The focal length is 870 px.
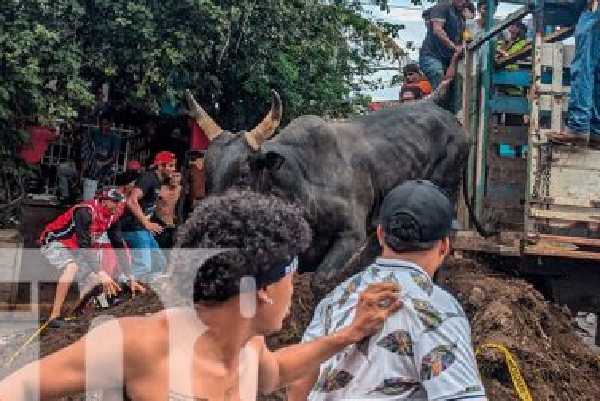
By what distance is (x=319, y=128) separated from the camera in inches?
265

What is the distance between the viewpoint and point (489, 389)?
5.83 meters

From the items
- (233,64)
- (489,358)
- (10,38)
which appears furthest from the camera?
(233,64)

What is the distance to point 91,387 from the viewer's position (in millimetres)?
2063

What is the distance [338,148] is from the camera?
22.2ft

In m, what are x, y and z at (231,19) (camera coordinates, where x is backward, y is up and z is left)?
(-10.28, 2.14, 0.82)

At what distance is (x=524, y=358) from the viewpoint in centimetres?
609

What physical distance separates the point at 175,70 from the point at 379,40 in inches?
158

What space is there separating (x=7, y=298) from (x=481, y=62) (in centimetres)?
646

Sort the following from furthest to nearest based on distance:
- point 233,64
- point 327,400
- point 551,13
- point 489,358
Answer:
point 233,64 > point 551,13 > point 489,358 > point 327,400

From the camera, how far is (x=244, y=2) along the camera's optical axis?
1034cm

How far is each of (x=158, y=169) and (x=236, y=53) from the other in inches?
84.8

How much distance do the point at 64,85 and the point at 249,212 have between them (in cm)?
845

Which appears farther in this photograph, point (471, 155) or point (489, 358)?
point (471, 155)

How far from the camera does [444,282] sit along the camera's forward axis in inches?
276

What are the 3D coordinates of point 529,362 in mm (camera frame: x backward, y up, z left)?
(-6076, -1123, -1589)

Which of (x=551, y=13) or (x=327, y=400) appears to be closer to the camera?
(x=327, y=400)

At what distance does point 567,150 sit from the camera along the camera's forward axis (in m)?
7.11

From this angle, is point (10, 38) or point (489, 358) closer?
point (489, 358)

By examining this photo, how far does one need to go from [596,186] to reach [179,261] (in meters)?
5.27

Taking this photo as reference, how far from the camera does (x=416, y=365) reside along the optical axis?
92.2 inches

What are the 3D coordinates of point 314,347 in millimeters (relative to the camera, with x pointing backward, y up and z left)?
(-2484, -423, -40)

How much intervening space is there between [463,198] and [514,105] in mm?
1001
